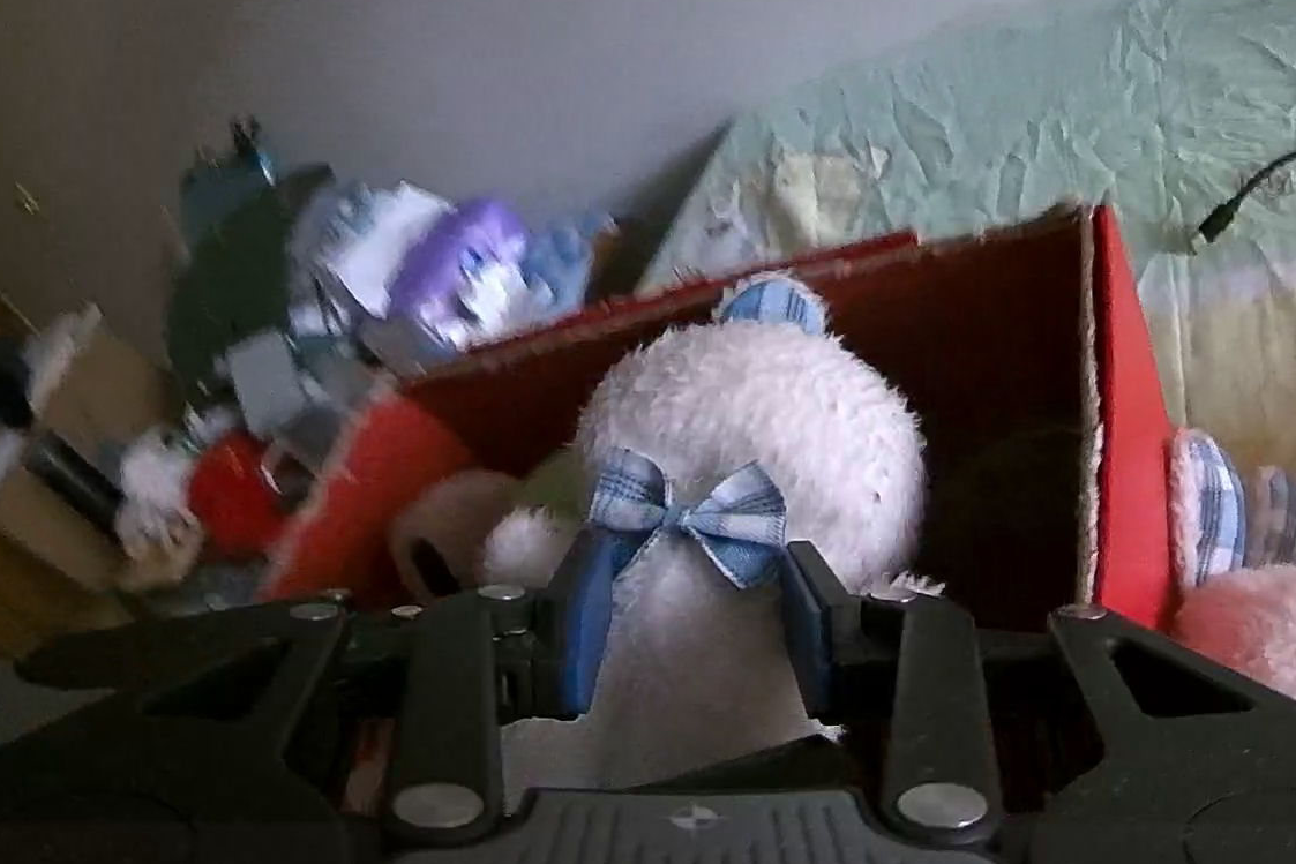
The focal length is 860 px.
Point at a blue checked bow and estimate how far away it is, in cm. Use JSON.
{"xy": [738, 525], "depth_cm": 13.4}
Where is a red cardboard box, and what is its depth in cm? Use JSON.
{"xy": [1013, 332], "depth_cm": 22.1}
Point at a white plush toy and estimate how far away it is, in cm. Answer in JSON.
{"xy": [698, 686], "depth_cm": 12.9}
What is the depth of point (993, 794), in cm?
5.6
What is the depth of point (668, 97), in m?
0.697
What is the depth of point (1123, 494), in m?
0.146
